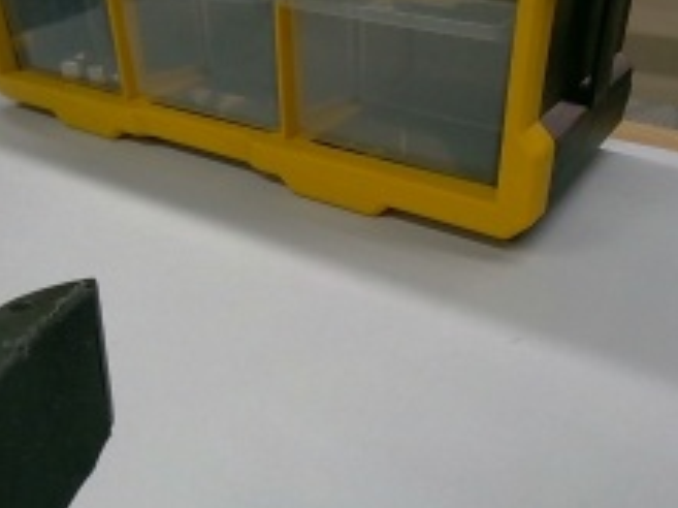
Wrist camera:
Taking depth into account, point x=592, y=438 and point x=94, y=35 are 357 mm apart.
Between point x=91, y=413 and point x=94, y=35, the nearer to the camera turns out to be point x=91, y=413.
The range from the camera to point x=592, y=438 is 200 mm.
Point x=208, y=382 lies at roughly 226 mm from the camera.
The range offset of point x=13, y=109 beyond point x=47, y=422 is 391 mm.
